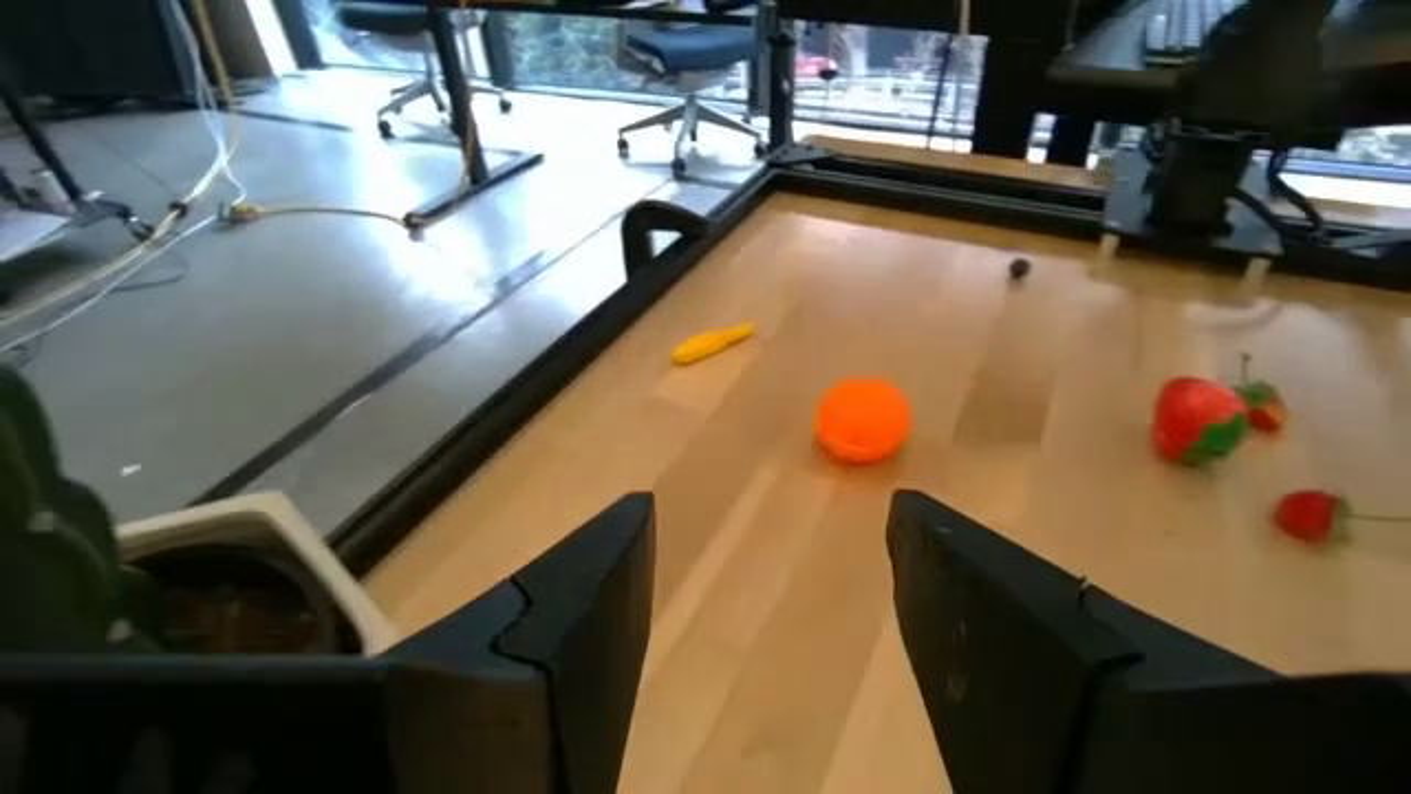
**Question:** The dimpled orange ball: how wide?
A) 18 mm
B) 51 mm
C) 87 mm
D) 30 mm
**Answer:** B)

**Question:** Need depth of the dimpled orange ball from the camera.
A) 397 mm
B) 187 mm
**Answer:** A)

